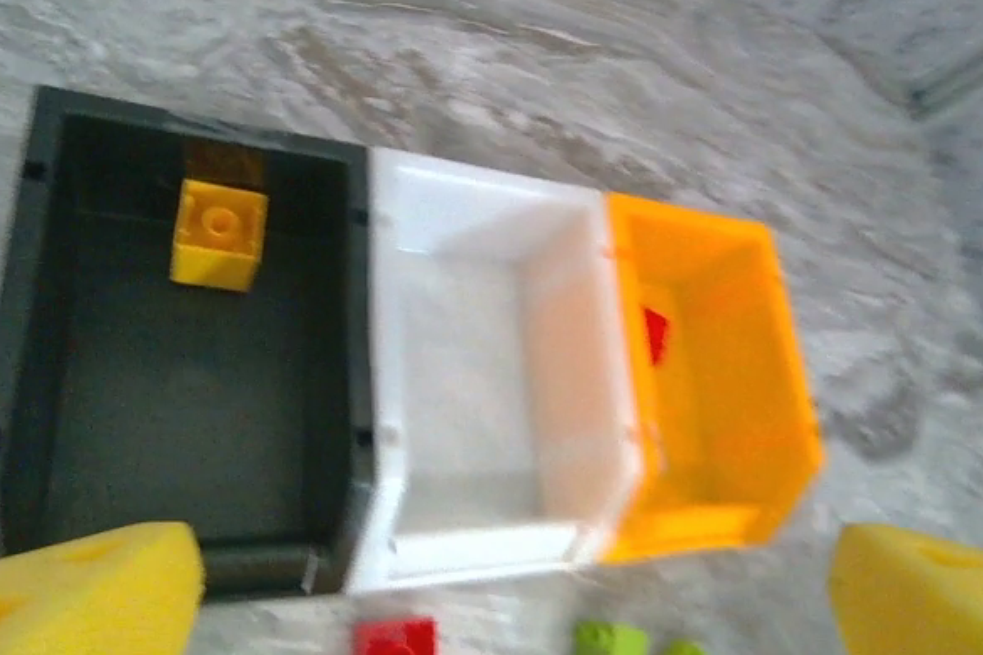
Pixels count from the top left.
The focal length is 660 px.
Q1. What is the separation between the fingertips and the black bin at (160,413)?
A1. Approximately 239 mm

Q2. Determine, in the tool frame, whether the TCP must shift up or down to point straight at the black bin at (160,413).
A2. Down

